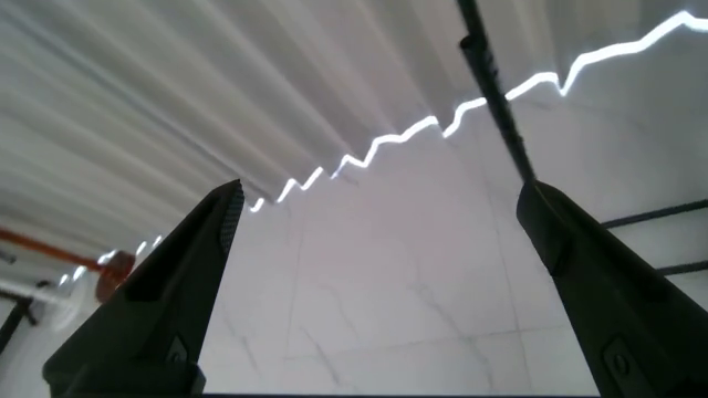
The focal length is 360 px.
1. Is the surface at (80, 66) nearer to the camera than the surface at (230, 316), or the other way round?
the surface at (80, 66)
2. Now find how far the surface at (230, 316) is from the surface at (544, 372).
1.22 m
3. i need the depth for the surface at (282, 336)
1.34 m
